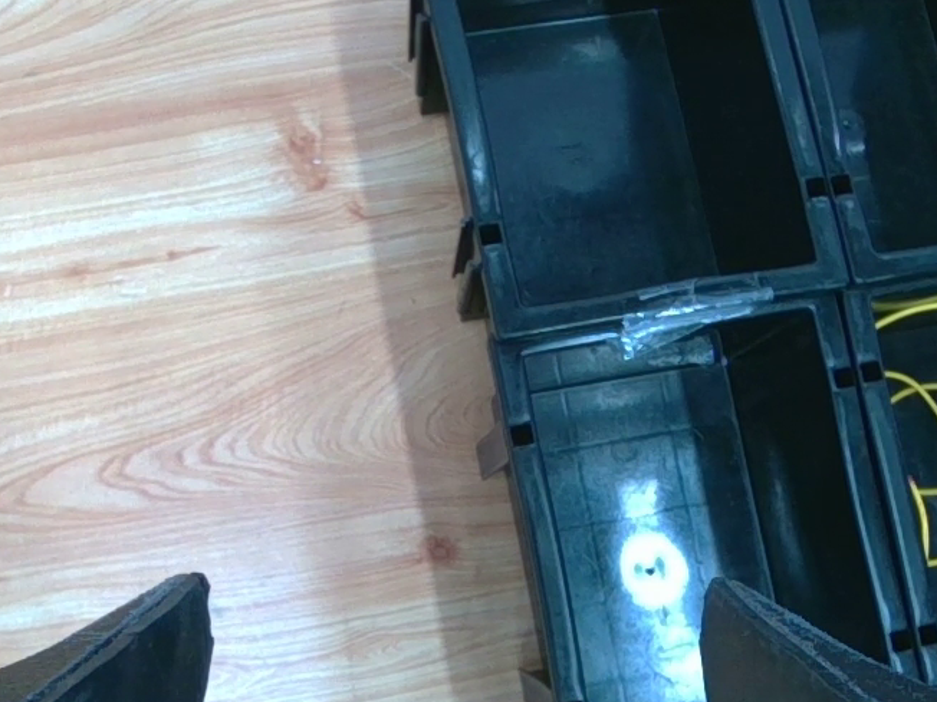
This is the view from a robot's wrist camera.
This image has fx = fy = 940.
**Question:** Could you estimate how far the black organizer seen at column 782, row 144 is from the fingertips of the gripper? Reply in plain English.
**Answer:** The distance from the fingertips to the black organizer seen at column 782, row 144 is 23.9 cm.

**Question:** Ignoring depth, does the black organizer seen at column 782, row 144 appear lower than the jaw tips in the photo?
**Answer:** No.

